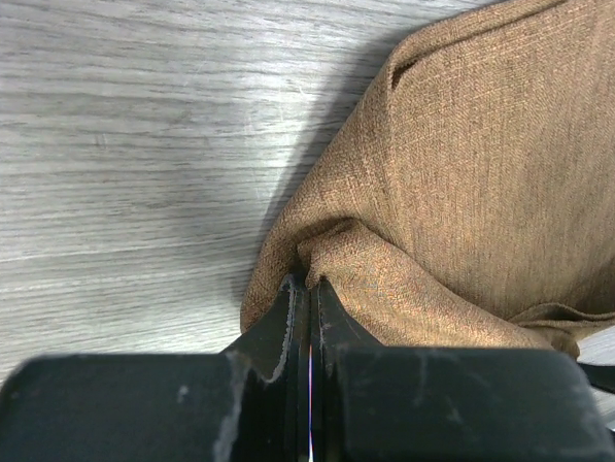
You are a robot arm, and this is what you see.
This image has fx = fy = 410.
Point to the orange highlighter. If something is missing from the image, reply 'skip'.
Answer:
skip
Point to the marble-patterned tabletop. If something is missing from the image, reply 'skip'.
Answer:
skip
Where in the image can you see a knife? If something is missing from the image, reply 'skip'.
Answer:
skip
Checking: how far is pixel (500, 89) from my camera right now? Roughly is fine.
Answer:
152 millimeters
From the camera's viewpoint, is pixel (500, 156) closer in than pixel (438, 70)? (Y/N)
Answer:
N
